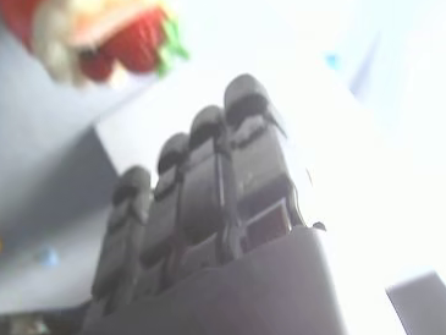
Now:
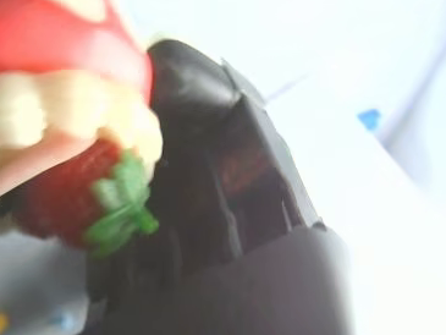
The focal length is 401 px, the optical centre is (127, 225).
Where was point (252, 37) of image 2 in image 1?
out of view
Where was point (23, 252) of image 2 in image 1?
[20, 165]
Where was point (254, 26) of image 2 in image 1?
out of view
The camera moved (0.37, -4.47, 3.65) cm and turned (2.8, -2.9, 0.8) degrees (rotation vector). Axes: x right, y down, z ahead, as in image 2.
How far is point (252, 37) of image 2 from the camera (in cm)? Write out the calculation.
In image 1: out of view, so can't triangulate
Depth ≈ 17.5 cm
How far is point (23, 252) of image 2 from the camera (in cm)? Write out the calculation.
In image 1: (20, 165)
Lens distortion: small
With the camera's turn undone = (20, 165) rotated by (-2.8, 2.9, -0.8) degrees = (41, 187)
Parallax in y = 187 − 252 = -65 px
Pixels from centre = 187 − 225 = -38 px
Depth = (focal length × move down − pixels from centre × move ahead) / parallax = (401 × (-4.47) − (-38) × 3.65) / (-65) = (-1792.47 − (-138.7)) / (-65) = -1653.77 / (-65) = 25.4 cm
